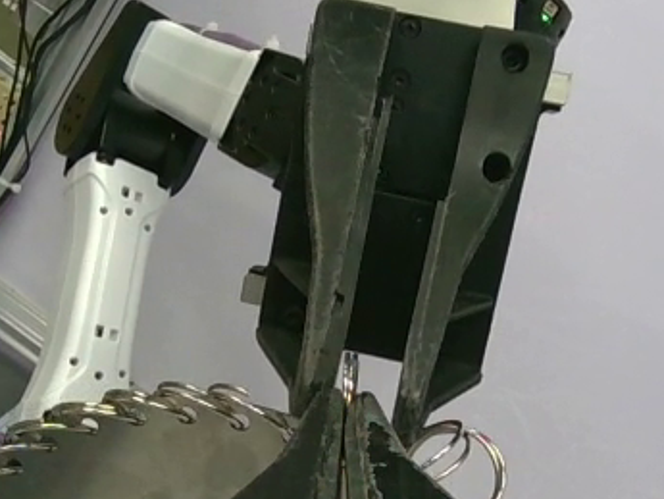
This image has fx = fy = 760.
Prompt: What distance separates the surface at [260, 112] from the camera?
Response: Roughly 363 millimeters.

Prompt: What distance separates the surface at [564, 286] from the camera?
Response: Roughly 713 millimeters.

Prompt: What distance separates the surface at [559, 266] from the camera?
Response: Roughly 710 millimeters.

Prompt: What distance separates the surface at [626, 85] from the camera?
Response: Roughly 666 millimeters.

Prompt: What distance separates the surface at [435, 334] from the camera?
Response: Roughly 168 millimeters.

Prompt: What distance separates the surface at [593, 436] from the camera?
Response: Roughly 739 millimeters.

